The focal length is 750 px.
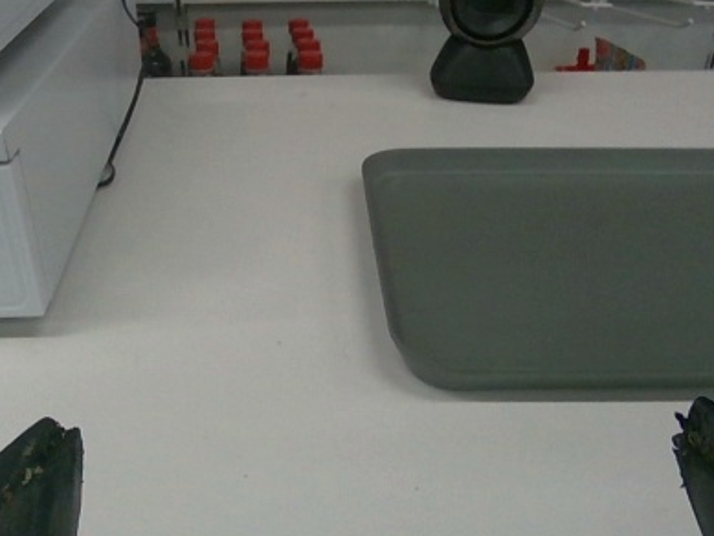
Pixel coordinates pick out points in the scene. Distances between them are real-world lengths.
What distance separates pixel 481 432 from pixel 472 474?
25 mm

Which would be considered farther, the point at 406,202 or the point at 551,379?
the point at 406,202

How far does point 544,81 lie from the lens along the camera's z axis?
0.76m

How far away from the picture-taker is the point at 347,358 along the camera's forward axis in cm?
36.0

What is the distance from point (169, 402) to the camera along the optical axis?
1.070 feet

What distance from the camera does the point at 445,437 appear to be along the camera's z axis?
31.6 centimetres

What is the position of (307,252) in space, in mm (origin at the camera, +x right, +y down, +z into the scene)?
(-31, -10, 448)

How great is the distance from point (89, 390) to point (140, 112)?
38.3 cm

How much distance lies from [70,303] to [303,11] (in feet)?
2.92

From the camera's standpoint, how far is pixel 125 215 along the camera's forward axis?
48.1 cm

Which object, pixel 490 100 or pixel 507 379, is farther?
pixel 490 100

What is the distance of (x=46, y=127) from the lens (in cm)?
36.9

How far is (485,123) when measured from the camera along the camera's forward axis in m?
0.65

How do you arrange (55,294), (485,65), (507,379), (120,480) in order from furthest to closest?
(485,65)
(55,294)
(507,379)
(120,480)

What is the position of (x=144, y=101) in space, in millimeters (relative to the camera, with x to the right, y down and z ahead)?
(-199, -155, 678)

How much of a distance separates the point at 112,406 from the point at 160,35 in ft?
3.14

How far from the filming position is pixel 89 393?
32.8cm

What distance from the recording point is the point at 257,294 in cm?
40.4

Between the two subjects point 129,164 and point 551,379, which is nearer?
point 551,379

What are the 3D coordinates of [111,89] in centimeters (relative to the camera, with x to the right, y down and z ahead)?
(-18.2, -13.3, 53.6)

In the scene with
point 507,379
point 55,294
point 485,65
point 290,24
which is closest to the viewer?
point 507,379

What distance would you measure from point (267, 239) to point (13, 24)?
185 mm

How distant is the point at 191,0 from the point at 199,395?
3.111 ft
